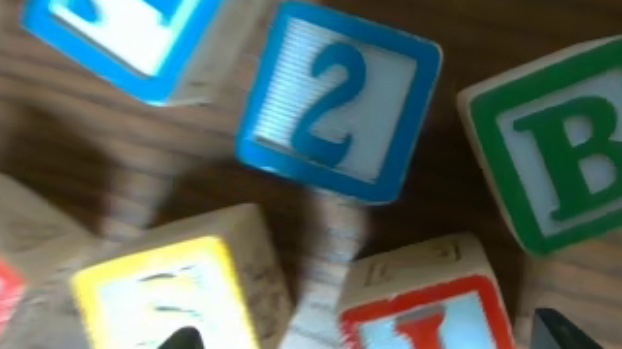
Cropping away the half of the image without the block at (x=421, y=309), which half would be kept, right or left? Right
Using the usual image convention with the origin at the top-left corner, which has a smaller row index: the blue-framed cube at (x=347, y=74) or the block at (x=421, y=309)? The blue-framed cube
